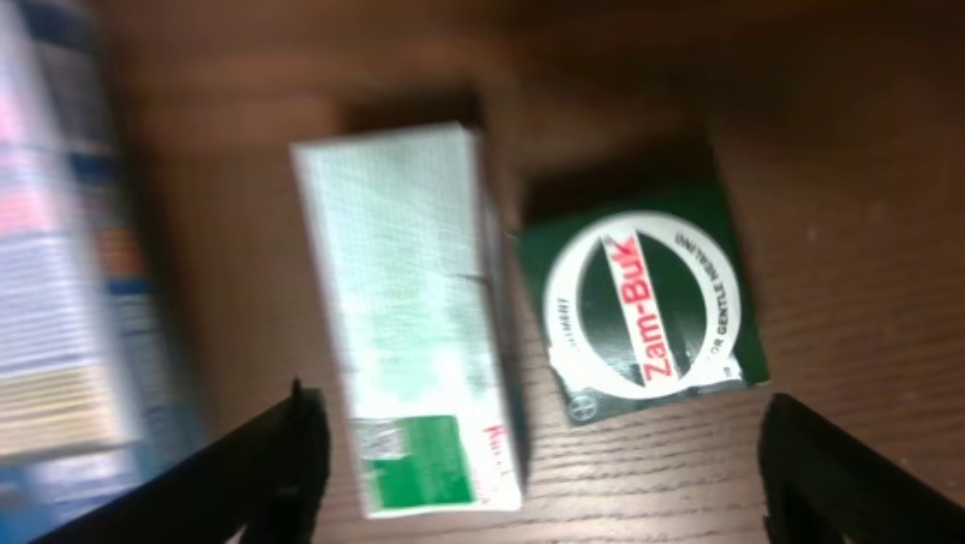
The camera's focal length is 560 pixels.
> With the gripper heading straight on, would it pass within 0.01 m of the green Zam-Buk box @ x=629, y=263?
No.
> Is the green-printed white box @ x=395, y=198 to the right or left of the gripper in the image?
Left.
